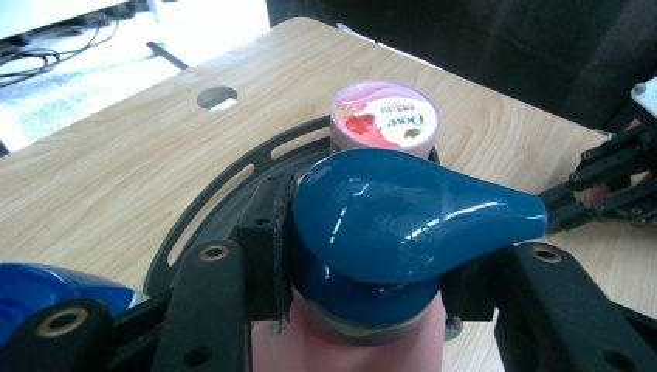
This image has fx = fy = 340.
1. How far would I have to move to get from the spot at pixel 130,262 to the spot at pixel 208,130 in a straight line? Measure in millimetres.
167
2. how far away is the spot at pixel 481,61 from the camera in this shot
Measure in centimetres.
121.0
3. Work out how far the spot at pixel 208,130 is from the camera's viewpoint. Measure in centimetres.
37.9
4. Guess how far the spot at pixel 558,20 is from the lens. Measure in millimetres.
991
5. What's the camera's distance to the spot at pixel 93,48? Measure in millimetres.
1650
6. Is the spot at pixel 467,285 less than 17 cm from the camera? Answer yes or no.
Yes.
